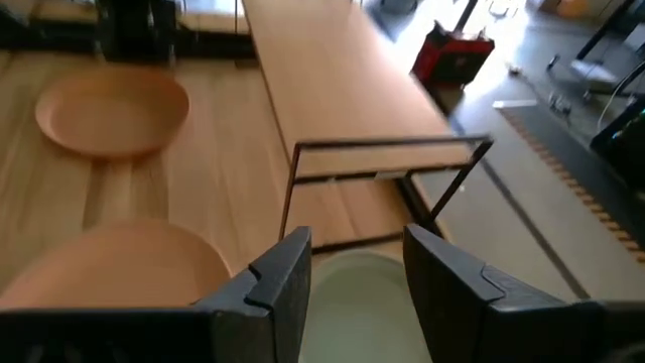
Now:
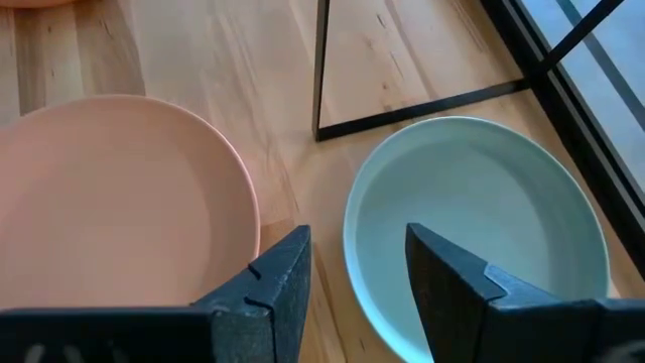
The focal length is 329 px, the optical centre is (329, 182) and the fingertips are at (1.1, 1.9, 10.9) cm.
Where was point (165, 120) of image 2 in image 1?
[180, 238]
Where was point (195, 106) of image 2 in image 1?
[200, 230]
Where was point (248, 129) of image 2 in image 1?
[233, 248]
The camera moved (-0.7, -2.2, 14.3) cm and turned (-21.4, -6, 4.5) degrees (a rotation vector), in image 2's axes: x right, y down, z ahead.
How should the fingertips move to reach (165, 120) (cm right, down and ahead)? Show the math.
Match in image 1: (180, 238)
Lens distortion: small
With the camera's turn undone = (180, 238) rotated by (21.4, 6, -4.5) degrees = (220, 124)
Parallax in x = 220 - 165 = 55 px
Pixels from centre = 220 - 329 = -109 px
Depth = (focal length * move right - pixels from centre * move ahead) / parallax = (329 * (-0.7) - (-109) * 14.3) / 55 = (-230.3 - (-1558.7)) / 55 = 1328.4 / 55 = 24.2 cm
Right of the camera = (x - centre x) * depth / focal length = (165 - 329) * 24.2 / 329 = -12.1 cm
Down from the camera = (y - centre y) * depth / focal length = (120 - 182) * 24.2 / 329 = -4.6 cm
Offset = (right, down, depth) - fingertips = (-12.1, -4.6, 24.2) - (1.1, 1.9, 10.9) = (-13.2, -6.5, 13.3) cm
Would the fingertips close on that exact spot? no
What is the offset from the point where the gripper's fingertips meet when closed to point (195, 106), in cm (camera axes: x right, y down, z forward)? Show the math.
Match in image 1: (200, 230)
Lens distortion: small
With the camera's turn undone = (200, 230) rotated by (21.4, 6, -4.5) degrees = (237, 115)
Parallax in x = 237 - 195 = 42 px
Pixels from centre = 237 - 329 = -92 px
Depth = (focal length * move right - pixels from centre * move ahead) / parallax = (329 * (-0.7) - (-92) * 14.3) / 42 = (-230.3 - (-1315.6)) / 42 = 1085.3 / 42 = 25.8 cm
Right of the camera = (x - centre x) * depth / focal length = (195 - 329) * 25.8 / 329 = -10.5 cm
Down from the camera = (y - centre y) * depth / focal length = (106 - 182) * 25.8 / 329 = -6.0 cm
Offset = (right, down, depth) - fingertips = (-10.5, -6.0, 25.8) - (1.1, 1.9, 10.9) = (-11.6, -7.9, 14.9) cm
Would the fingertips close on that exact spot? no
